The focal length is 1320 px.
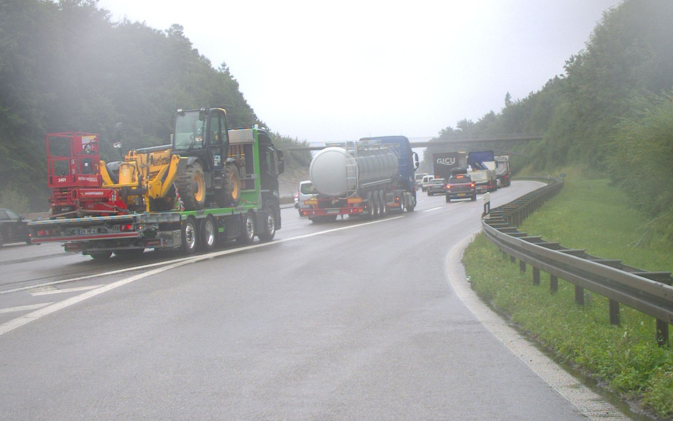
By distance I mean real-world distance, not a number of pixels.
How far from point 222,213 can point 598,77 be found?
117 ft

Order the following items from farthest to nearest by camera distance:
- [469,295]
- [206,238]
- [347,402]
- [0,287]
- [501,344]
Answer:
[206,238] → [0,287] → [469,295] → [501,344] → [347,402]

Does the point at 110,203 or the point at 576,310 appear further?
the point at 110,203

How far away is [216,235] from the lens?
3258 cm

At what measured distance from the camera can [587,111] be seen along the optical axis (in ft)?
211

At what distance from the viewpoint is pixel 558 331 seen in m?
12.9

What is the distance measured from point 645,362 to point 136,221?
19.6 meters

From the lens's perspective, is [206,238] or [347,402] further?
[206,238]

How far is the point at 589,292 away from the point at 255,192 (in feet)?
72.2

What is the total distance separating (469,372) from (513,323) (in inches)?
162

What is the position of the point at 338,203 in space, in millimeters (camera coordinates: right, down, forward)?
(72, -287, 54064)

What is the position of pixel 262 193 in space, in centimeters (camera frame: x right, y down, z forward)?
(-205, -45, 3664)

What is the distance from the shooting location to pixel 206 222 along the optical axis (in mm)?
30970

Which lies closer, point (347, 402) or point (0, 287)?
point (347, 402)

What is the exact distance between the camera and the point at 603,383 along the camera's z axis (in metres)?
10.4

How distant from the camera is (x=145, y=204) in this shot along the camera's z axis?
30.1m

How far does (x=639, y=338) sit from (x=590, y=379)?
898mm

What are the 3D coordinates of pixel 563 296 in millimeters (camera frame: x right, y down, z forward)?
(2892, 1091, 16766)

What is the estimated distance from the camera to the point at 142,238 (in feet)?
91.8

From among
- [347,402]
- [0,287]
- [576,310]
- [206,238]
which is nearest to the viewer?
[347,402]

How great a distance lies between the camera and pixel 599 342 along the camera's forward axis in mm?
11164

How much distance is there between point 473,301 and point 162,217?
1237cm

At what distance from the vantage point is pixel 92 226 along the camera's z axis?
2858cm
